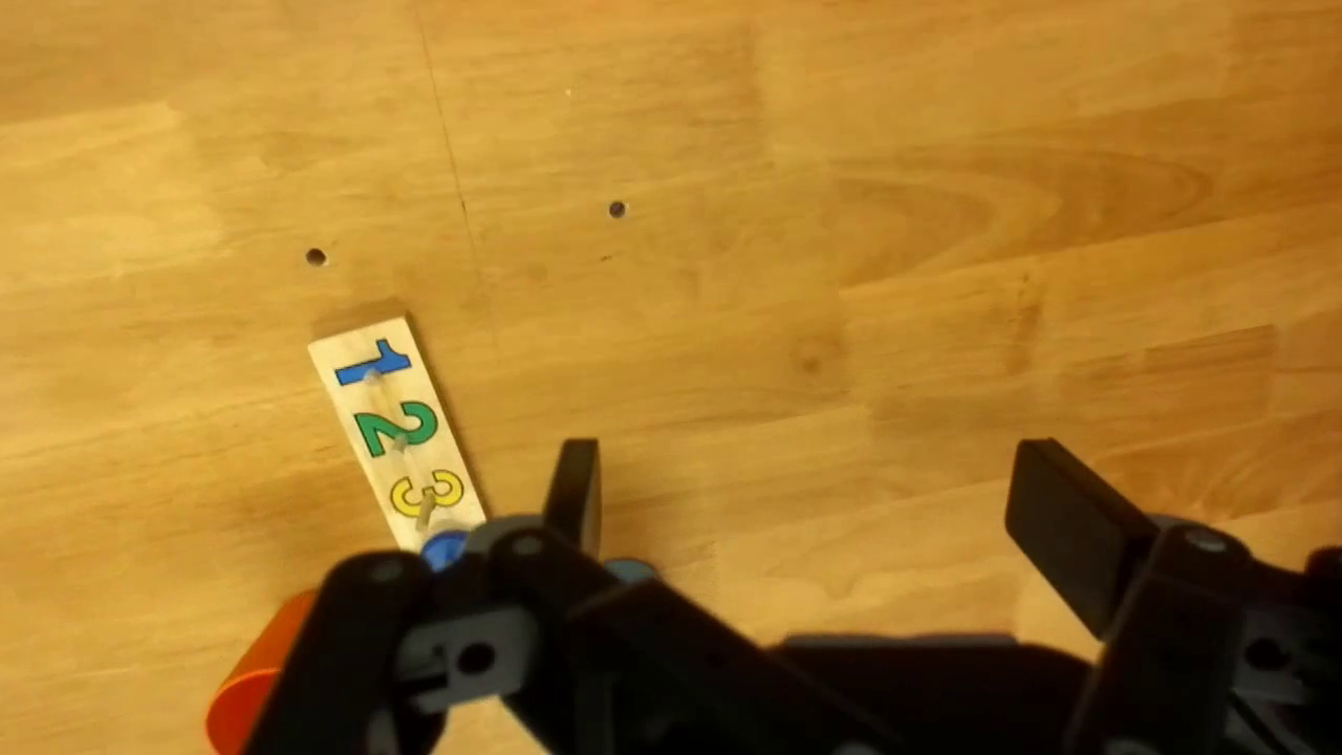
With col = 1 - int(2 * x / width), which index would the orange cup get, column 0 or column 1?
column 1
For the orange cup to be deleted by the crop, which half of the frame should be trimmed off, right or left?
left
